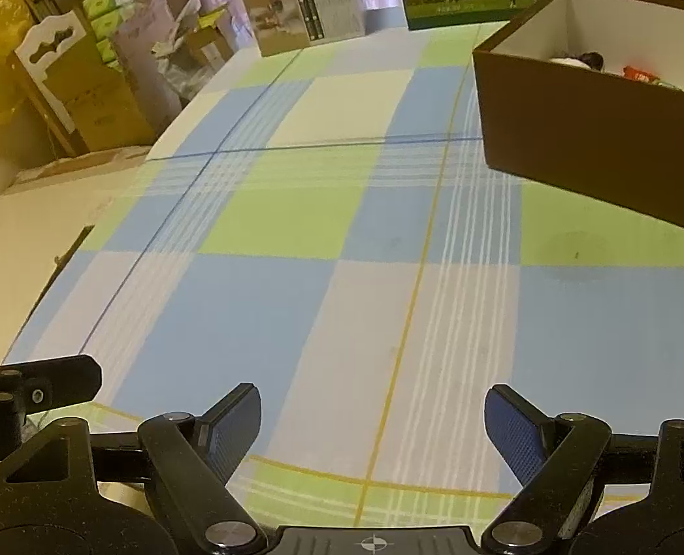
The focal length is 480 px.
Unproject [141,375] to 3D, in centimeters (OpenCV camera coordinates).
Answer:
(-16.5, 7.9, 37.3)

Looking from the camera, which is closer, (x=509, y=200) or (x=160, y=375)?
(x=160, y=375)

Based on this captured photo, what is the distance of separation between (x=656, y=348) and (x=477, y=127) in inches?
12.03

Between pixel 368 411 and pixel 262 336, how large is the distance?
109mm

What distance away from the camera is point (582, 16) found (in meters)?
0.468

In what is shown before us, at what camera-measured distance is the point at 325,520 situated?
0.853ft

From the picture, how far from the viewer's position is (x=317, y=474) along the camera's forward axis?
11.10 inches

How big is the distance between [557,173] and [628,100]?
10.4 centimetres

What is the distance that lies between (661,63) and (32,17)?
1.862m

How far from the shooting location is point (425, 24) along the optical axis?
2.270ft

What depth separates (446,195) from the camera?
425mm

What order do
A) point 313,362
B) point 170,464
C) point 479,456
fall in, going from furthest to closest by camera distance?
point 313,362 → point 479,456 → point 170,464

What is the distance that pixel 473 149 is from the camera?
18.18 inches

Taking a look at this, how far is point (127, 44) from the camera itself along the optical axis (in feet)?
3.881

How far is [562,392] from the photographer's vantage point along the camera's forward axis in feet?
0.896

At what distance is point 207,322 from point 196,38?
1109 millimetres

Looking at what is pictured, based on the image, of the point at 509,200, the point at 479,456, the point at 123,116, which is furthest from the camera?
the point at 123,116

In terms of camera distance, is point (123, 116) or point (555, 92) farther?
point (123, 116)

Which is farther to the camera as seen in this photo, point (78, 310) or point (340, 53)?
point (340, 53)

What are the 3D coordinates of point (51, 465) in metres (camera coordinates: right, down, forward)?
(-0.054, 0.034, 0.073)

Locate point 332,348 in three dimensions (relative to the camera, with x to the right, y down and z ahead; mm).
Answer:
(-7, 50, 344)

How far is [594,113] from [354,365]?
25.7cm

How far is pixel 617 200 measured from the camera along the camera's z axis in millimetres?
358
